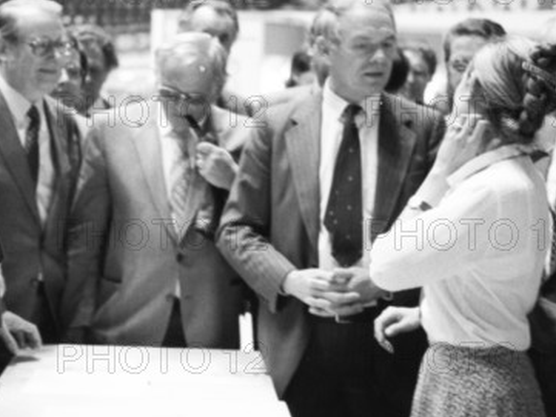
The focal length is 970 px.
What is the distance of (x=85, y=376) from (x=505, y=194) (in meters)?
0.97

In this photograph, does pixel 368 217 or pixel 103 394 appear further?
pixel 368 217

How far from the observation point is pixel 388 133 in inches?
102

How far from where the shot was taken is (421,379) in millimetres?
2112

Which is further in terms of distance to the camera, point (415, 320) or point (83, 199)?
point (83, 199)

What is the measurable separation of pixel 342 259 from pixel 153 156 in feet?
1.97

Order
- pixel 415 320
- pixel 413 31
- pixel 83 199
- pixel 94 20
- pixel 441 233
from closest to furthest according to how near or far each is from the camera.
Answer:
pixel 441 233 → pixel 415 320 → pixel 83 199 → pixel 413 31 → pixel 94 20

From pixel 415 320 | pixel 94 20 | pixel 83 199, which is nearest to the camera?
pixel 415 320

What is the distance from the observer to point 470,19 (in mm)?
3477

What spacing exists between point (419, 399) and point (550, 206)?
1.75 ft

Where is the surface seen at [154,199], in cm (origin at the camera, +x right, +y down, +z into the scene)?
(-33, -2, 263)

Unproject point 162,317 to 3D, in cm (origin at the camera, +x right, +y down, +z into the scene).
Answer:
(-31, 29, 261)

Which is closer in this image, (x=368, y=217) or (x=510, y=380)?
(x=510, y=380)

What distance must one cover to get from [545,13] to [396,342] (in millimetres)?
6007

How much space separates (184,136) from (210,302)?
0.46 meters

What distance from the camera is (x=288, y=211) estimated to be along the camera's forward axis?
254 cm

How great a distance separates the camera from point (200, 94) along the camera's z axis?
2.59 metres

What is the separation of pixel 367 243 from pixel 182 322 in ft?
1.79

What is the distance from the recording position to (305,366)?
2540 millimetres

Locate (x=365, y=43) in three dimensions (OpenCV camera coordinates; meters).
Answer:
(0.23, -0.43, 2.55)

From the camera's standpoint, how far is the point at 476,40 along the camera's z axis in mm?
3371

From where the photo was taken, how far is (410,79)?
4.18 metres

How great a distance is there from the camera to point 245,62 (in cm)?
902
